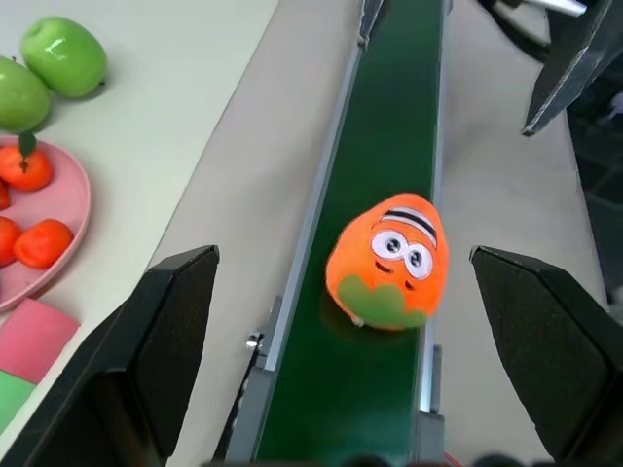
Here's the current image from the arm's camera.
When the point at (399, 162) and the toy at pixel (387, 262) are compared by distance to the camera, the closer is the toy at pixel (387, 262).
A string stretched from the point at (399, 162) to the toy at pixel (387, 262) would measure 130 mm.
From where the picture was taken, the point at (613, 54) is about 126 mm away.
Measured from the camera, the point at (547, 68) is 139 mm away.
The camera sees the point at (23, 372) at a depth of 247 mm.
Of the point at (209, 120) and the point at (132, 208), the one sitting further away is the point at (209, 120).
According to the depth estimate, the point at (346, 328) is 227 mm from the camera.
